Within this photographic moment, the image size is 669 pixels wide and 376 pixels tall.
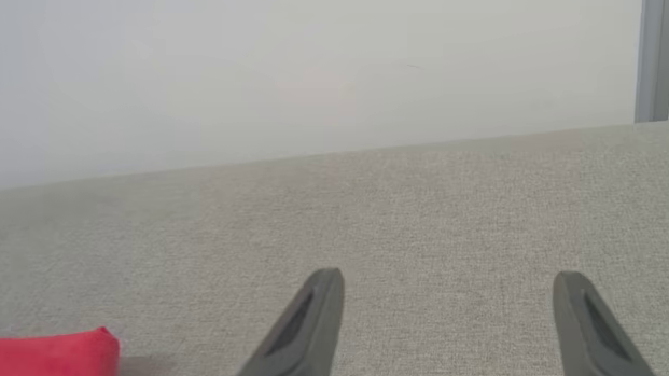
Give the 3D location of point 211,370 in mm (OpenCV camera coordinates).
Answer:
(-64, 98, 302)

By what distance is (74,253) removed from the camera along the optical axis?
0.447m

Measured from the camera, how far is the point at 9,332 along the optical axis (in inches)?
15.11

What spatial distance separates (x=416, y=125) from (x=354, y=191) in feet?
0.835

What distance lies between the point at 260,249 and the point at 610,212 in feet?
0.770

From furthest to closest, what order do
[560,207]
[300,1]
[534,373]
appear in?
1. [300,1]
2. [560,207]
3. [534,373]

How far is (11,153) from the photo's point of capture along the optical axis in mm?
777

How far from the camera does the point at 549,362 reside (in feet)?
0.802

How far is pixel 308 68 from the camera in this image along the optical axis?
2.060 feet

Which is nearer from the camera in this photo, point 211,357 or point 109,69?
point 211,357

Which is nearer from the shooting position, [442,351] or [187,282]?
[442,351]

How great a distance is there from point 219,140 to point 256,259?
1.182 ft

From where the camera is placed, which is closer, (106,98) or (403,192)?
(403,192)

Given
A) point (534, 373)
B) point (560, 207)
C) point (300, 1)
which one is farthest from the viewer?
point (300, 1)

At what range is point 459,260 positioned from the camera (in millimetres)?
317

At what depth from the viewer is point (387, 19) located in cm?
57.8

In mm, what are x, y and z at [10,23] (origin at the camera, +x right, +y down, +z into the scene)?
(-356, -184, 667)

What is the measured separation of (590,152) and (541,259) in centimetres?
13.1

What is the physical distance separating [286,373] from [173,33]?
0.611 metres

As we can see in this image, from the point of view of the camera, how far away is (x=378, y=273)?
1.068ft

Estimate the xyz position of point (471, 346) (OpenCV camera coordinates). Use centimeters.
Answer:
(6.9, 8.1, 26.5)

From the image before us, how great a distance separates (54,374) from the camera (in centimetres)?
26.4

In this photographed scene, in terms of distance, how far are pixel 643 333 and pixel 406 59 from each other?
422mm
